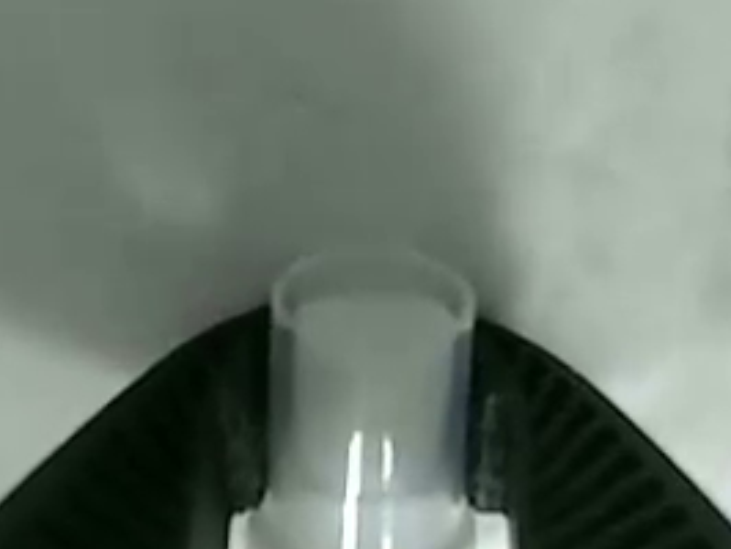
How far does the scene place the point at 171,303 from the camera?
14.0 centimetres

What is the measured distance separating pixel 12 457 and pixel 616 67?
0.088m

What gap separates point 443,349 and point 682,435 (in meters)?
0.032

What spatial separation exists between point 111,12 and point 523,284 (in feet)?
0.165

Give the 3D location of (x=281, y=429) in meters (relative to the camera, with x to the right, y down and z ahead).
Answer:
(-0.008, 0.016, 0.127)

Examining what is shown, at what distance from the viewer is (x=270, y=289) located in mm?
137

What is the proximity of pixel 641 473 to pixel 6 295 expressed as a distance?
74 millimetres

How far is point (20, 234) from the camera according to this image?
0.139 m

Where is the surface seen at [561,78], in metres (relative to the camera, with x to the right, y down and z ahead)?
(0.019, -0.019, 0.118)

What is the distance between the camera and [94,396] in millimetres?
149

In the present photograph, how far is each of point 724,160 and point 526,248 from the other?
0.87 inches

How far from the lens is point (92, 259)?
0.139 metres

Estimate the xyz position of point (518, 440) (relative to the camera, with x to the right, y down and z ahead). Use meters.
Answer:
(0.015, 0.016, 0.119)

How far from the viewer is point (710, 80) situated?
0.115 metres

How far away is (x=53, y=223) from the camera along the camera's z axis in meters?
0.137

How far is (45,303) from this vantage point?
0.143 m

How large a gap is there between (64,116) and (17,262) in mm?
20

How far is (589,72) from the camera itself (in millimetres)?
117
